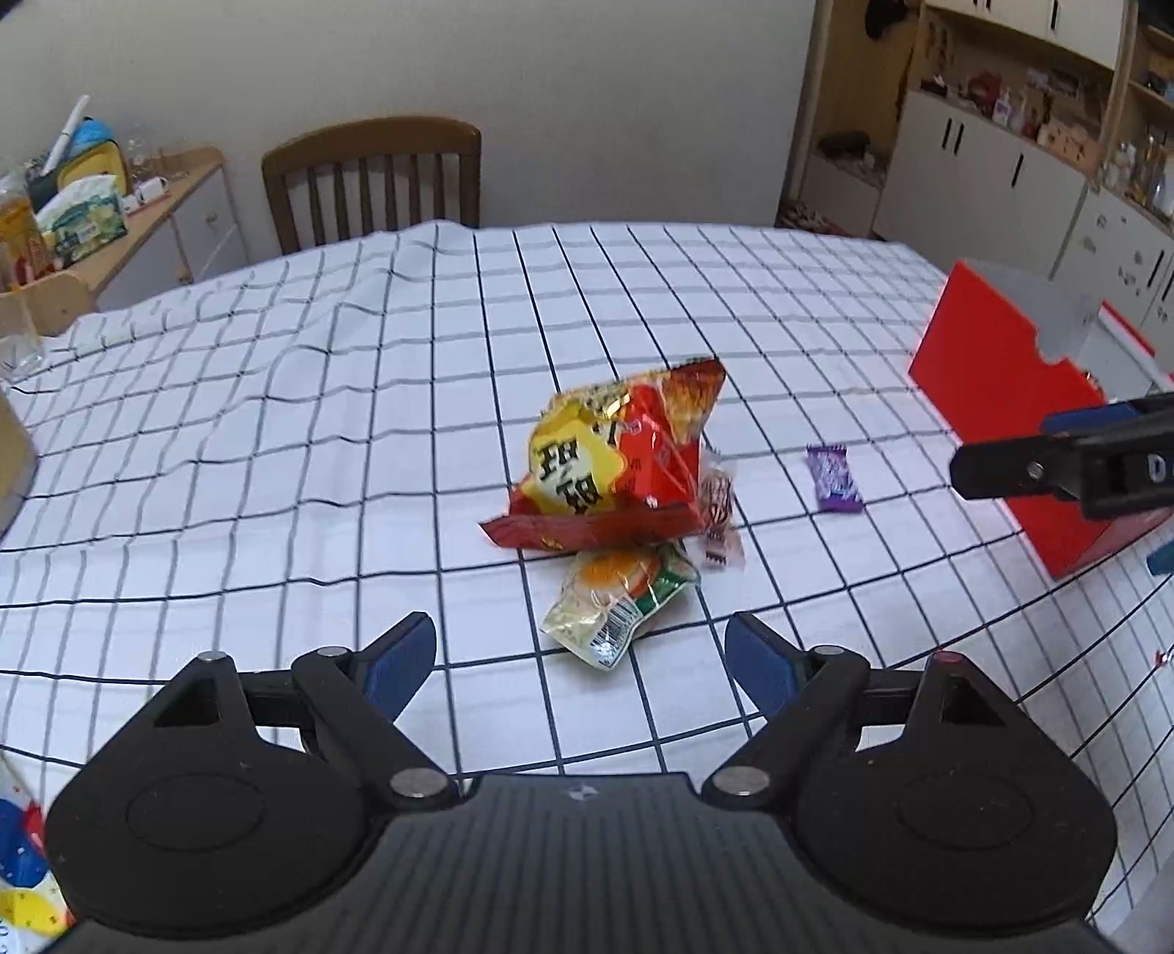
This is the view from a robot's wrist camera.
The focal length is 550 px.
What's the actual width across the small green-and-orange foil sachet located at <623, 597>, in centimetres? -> The small green-and-orange foil sachet located at <623, 597>: about 5.2 cm.
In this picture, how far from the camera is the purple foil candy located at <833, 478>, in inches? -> The camera is 11.1 in from the purple foil candy located at <833, 478>.
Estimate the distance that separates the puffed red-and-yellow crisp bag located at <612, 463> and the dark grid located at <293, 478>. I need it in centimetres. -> Around 17.7 cm.
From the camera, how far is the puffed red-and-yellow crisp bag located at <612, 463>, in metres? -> Looks like 0.200 m.
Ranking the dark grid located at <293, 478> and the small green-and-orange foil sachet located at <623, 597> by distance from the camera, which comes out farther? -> The dark grid sits farther back.
